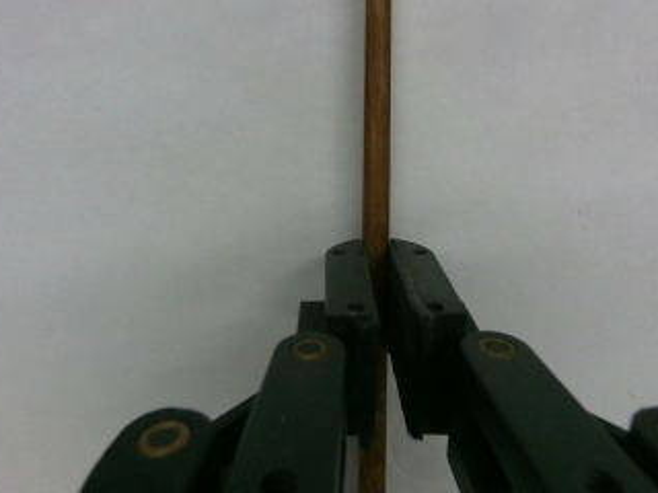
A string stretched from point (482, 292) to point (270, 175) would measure 0.06 m.
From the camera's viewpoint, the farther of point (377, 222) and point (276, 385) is point (377, 222).
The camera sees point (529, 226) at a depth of 0.11 m.
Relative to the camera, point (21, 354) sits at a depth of 0.11 m.
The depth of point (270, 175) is 0.11 m.
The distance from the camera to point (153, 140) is 0.11 m.
